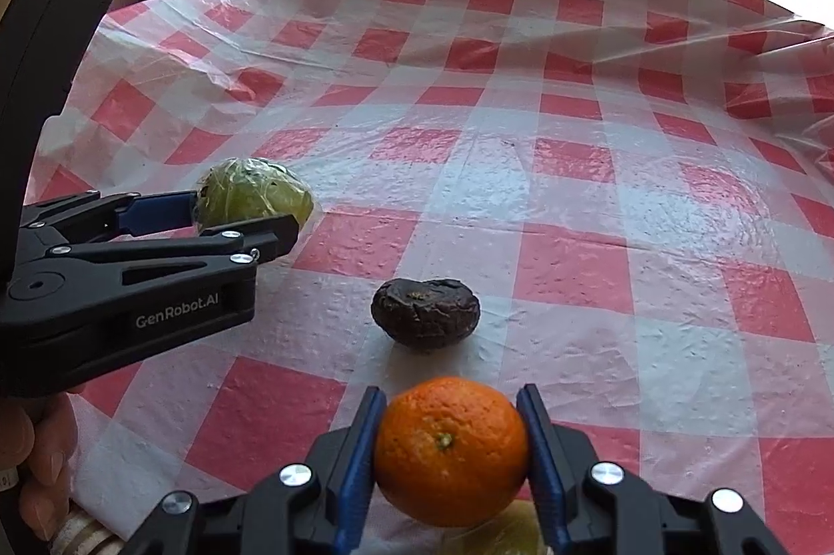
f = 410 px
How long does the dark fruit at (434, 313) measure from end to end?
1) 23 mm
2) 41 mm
2
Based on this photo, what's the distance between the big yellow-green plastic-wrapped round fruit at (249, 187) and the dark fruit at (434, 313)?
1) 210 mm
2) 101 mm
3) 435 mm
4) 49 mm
2
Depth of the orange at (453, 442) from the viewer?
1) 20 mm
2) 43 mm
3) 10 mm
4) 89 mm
4
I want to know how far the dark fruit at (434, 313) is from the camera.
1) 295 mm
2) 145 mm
2
